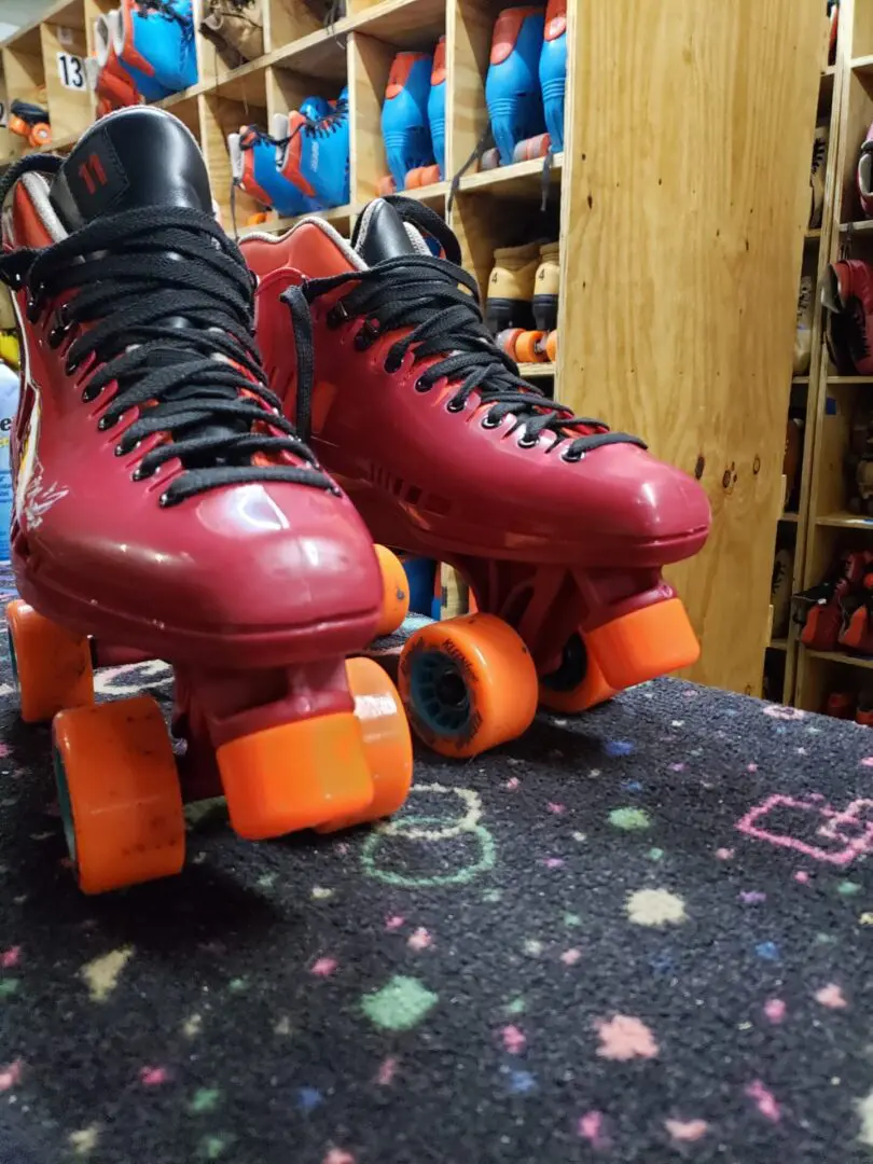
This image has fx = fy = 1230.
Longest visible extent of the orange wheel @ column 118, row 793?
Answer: 6.4 cm
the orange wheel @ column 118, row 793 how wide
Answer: 4.2 cm
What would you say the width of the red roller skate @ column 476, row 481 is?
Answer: 11.1 cm
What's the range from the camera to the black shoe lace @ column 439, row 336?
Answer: 57.3 cm
